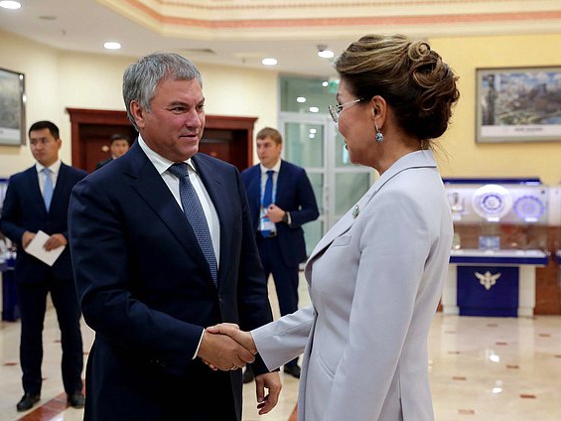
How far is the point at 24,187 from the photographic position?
481 centimetres

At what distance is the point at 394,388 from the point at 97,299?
32.3 inches

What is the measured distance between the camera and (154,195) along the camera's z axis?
2073mm

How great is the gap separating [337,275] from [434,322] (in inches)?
253

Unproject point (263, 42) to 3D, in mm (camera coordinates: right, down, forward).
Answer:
(-205, -2047, 8915)

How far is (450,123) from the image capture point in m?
1.78

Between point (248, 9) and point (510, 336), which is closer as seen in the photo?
point (510, 336)

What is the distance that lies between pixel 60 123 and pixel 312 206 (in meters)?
5.32

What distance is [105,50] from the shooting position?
960 cm

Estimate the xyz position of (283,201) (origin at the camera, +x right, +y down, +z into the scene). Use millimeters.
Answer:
(23, -71, 5543)

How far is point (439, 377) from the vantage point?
5.59m

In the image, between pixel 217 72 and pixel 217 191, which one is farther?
pixel 217 72

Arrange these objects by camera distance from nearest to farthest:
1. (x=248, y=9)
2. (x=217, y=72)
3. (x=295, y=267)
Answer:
(x=295, y=267), (x=248, y=9), (x=217, y=72)

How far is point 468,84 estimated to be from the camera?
8.37 metres

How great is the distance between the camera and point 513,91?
8273 mm

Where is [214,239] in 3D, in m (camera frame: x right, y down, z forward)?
(-0.20, 0.09, 2.19)

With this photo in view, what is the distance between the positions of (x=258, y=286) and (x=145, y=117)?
2.31 ft

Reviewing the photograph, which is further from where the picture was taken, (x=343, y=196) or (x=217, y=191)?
(x=343, y=196)

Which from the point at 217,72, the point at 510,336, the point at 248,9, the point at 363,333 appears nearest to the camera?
the point at 363,333

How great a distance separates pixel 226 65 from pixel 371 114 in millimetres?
9473

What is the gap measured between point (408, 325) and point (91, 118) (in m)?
9.06

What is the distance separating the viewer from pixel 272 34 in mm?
8782

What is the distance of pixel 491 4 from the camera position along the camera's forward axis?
8.28m
